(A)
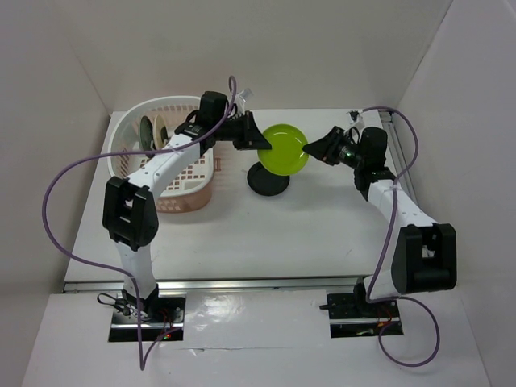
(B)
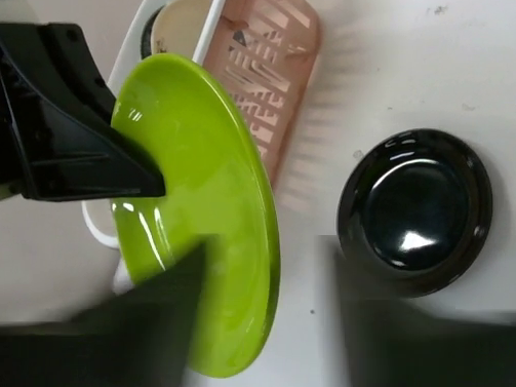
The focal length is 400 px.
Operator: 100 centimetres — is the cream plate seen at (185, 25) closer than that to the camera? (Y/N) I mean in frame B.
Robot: Y
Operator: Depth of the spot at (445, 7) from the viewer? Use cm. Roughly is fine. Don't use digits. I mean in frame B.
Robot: thirty-eight centimetres
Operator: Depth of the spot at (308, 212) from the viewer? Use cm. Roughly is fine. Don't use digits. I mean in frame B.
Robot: forty-six centimetres
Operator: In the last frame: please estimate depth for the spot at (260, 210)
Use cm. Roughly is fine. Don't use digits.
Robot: fourteen centimetres
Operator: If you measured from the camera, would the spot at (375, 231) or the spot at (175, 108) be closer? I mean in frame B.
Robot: the spot at (175, 108)
